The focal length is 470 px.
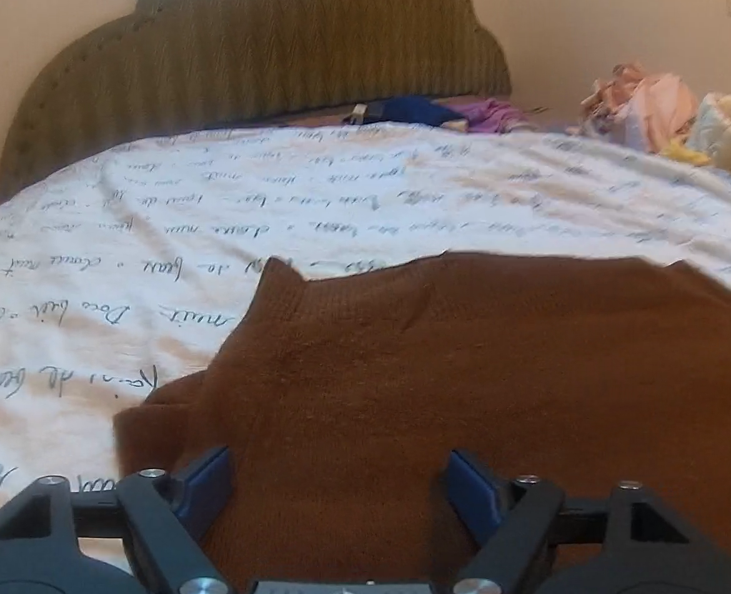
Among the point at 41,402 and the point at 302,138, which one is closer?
the point at 41,402

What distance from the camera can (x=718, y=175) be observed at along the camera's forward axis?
1.908 feet

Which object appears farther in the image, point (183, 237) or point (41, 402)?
point (183, 237)

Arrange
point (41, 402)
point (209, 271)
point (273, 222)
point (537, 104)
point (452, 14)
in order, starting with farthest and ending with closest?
point (537, 104)
point (452, 14)
point (273, 222)
point (209, 271)
point (41, 402)

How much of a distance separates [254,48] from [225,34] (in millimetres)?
98

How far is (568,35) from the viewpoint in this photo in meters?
1.784

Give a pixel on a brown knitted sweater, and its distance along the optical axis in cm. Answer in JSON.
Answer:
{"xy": [505, 378], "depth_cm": 20.7}

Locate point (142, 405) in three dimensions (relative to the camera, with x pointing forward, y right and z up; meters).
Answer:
(0.182, -0.097, -0.046)

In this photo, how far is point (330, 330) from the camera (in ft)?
0.762

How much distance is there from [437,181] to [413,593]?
1.498ft

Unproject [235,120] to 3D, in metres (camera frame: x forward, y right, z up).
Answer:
(1.112, -0.327, 0.465)

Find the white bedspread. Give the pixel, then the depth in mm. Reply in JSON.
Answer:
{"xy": [162, 253], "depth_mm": 328}

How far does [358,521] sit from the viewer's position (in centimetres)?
14.1

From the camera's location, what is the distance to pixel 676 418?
18.3cm

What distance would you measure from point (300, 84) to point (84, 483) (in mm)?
1271

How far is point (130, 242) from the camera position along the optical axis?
0.342 metres

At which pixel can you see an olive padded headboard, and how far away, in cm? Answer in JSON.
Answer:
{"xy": [287, 40], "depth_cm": 113.0}

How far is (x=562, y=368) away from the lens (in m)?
0.215

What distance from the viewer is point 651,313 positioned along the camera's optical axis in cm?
26.2

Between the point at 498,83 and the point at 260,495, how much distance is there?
2227mm
